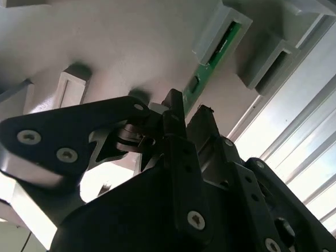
Need the farther of the surface at 294,238 and the ram at 216,54 from the camera.
=> Of the two, the surface at 294,238 and the ram at 216,54, the farther is the ram at 216,54.
So how much further back is the surface at 234,99 than the surface at 173,221, then? Use cm.
=> The depth offset of the surface at 234,99 relative to the surface at 173,221 is 11.3 centimetres.
In this picture, how far from the camera is the surface at 13,169? Use cm.
=> From the look of it, the surface at 13,169 is 6.9 centimetres from the camera.
the depth at the surface at 77,45? Use cm.
=> The distance between the lens and the surface at 77,45 is 15.7 centimetres.
Could you estimate how far the surface at 293,89 is from the camera? Use cm.
=> From the look of it, the surface at 293,89 is 17.6 centimetres from the camera.
From where this photo was taken, how far away is the surface at 256,247? Use cm.
=> Measured from the camera, the surface at 256,247 is 6.5 centimetres away.
I'd like to know the distance between the surface at 173,221 and the ram at 216,54. Use cm.
=> In the real scene, the surface at 173,221 and the ram at 216,54 are separated by 10.7 centimetres, point to point.
